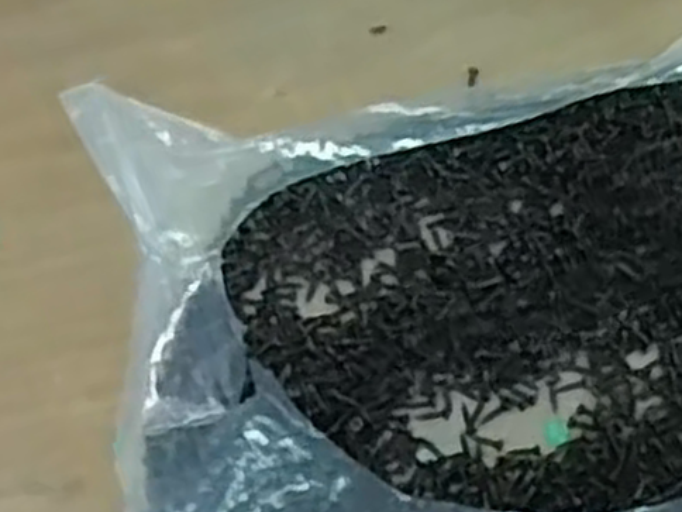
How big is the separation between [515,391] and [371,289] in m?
0.069

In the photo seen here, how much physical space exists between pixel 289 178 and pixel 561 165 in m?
0.110

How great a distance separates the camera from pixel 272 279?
438 millimetres

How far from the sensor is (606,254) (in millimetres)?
415

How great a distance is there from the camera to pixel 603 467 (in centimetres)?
39.2

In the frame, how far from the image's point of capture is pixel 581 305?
0.410 meters

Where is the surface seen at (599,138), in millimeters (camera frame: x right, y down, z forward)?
(104, -47, 432)

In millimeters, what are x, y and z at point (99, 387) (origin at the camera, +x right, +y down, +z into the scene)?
(-90, 51, 436)

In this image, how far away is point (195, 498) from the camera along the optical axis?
397 millimetres

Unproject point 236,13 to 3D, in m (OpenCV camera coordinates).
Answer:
(-0.043, -0.104, 0.485)

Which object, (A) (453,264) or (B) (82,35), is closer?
(A) (453,264)

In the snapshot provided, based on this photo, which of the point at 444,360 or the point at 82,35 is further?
the point at 82,35

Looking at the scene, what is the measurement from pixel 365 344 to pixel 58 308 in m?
0.125

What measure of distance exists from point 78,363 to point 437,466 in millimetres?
146

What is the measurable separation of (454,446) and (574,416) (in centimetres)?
4.7

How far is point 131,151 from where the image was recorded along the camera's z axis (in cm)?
42.0

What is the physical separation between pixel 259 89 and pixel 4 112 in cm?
10.4

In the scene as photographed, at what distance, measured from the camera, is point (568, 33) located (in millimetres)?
472

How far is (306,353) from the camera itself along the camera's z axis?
0.419 metres

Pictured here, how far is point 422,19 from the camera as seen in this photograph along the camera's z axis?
18.72 inches
